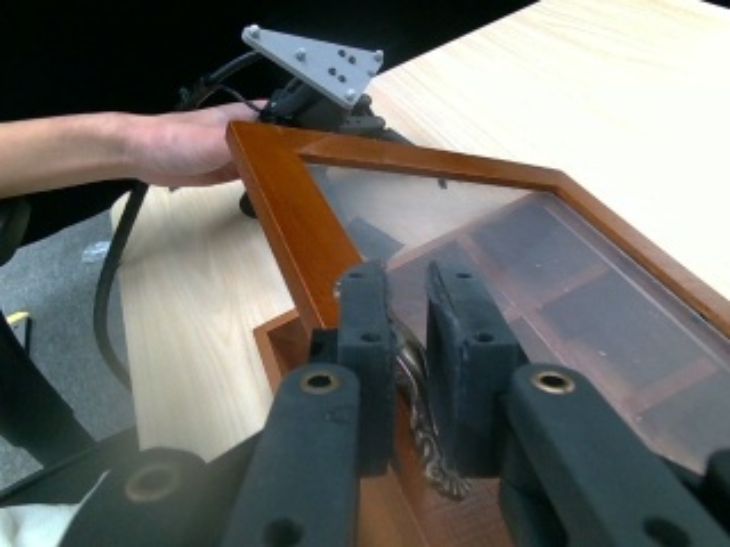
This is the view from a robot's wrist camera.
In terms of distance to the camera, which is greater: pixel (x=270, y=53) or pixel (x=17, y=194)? Pixel (x=17, y=194).
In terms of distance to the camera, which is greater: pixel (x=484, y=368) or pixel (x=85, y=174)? Pixel (x=85, y=174).
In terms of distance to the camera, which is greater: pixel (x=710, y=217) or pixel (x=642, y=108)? Pixel (x=642, y=108).
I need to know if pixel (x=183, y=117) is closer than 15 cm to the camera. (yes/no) No.
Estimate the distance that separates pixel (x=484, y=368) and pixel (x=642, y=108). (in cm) 40.9 cm.
